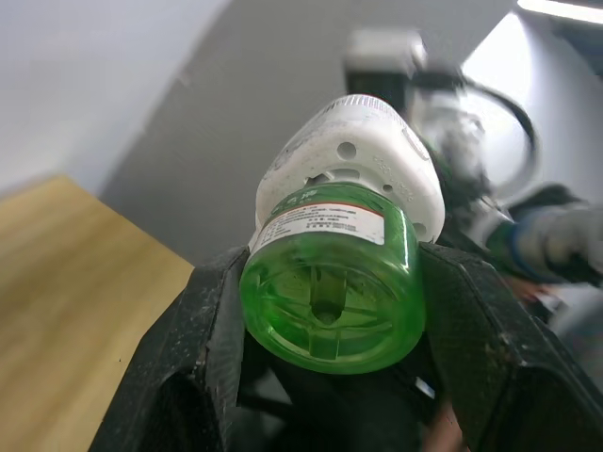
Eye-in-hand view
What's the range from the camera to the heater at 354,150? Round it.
Around 0.11m.
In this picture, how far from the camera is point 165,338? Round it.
Close to 0.06m.
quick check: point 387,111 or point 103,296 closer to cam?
Point 387,111, I think.
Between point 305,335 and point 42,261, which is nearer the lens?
Point 305,335, by the look of it.
